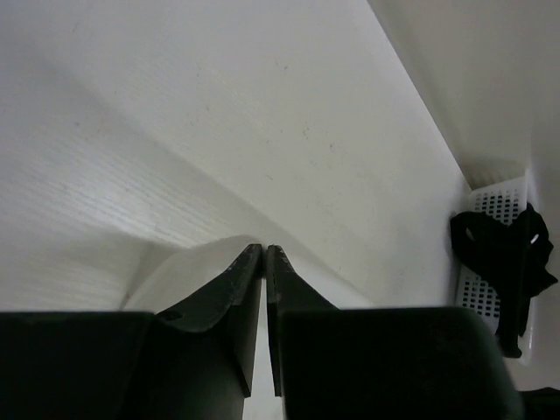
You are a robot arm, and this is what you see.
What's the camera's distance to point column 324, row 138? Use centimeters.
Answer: 34.2 centimeters
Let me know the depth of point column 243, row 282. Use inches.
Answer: 4.2 inches
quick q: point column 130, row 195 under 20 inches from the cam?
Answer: Yep
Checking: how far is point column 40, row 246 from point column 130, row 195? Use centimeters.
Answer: 5.4 centimeters
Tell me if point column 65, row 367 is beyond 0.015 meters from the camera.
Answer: Yep
